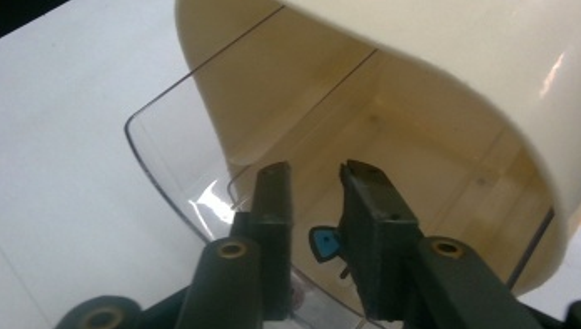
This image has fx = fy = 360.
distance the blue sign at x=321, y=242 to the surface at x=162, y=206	18 cm
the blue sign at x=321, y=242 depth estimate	15 cm
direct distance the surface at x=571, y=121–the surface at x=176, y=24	11 cm
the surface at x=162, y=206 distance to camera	29 cm
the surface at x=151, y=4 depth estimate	45 cm
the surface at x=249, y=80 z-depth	16 cm
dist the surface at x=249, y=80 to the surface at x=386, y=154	16 cm
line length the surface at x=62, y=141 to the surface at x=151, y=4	21 cm
